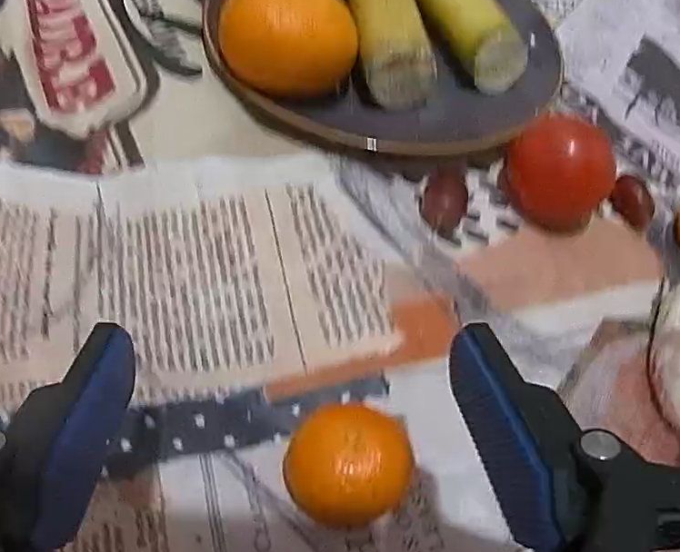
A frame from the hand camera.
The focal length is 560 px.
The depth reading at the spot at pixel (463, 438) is 7.2 in.
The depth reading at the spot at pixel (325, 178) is 9.0 in.
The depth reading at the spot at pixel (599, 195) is 8.7 in.
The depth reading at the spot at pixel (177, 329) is 7.4 in.
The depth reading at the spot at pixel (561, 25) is 12.7 in.
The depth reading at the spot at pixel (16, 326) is 6.6 in.
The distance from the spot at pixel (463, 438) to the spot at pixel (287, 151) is 5.4 in.
